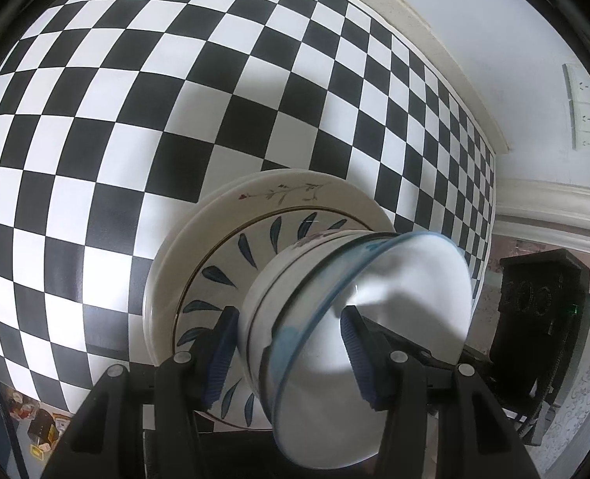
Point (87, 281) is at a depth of 0.10 meters.
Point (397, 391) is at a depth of 0.06 meters.
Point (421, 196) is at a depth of 0.25 meters.
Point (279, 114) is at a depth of 0.16 meters.
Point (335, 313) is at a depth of 0.15 meters.
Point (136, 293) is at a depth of 0.12 meters.
